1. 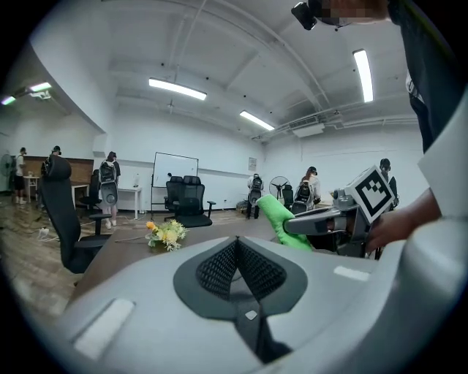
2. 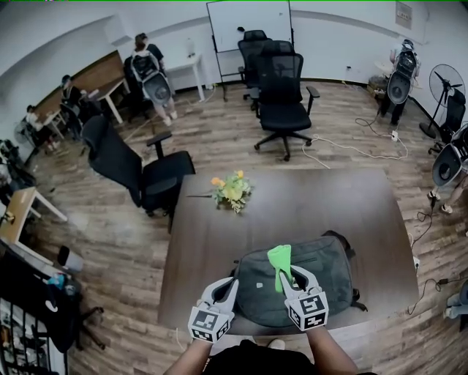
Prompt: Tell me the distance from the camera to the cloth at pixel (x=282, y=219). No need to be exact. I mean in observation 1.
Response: Maybe 0.2 meters.

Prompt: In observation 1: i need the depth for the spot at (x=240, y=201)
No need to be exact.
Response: Depth: 4.4 meters.

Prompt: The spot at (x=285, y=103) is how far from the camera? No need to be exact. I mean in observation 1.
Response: The spot at (x=285, y=103) sits about 2.5 meters away.

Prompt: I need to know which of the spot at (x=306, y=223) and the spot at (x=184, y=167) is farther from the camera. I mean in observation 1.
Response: The spot at (x=184, y=167) is more distant.

